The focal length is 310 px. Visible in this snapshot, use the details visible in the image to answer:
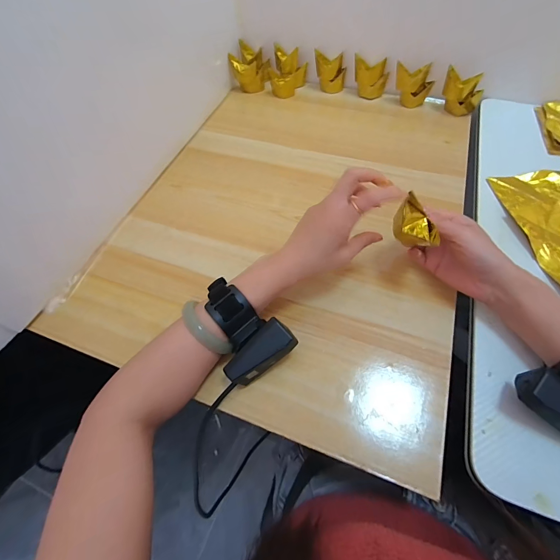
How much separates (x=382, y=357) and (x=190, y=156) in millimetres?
433

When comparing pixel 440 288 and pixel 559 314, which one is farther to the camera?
pixel 440 288

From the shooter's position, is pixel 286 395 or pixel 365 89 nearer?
pixel 286 395

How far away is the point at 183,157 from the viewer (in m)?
0.52

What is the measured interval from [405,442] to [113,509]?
0.23 metres

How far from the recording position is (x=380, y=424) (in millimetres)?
300

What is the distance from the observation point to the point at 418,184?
43.3 centimetres

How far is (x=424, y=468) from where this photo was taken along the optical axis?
10.97 inches

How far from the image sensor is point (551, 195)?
1.292ft

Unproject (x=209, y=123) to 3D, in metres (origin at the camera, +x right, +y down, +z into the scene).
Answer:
(-0.133, -0.300, 0.568)

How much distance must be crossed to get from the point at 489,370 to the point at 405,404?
8.9 cm

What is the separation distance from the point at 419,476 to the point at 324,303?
0.18 m

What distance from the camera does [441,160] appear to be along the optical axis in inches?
18.21

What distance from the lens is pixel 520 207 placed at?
0.38 metres

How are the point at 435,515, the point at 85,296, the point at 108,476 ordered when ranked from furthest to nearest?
the point at 85,296, the point at 435,515, the point at 108,476

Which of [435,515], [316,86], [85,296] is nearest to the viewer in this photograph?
[435,515]

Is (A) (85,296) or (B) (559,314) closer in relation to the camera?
(B) (559,314)

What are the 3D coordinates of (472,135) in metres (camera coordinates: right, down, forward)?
(0.327, -0.245, 0.484)

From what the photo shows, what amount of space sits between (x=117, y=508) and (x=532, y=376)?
0.32m

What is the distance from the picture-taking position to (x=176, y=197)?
470 millimetres

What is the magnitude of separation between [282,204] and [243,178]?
88 mm

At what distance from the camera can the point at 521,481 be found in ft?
0.86

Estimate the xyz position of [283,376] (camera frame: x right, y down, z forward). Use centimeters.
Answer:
(0.4, 9.5, 32.5)
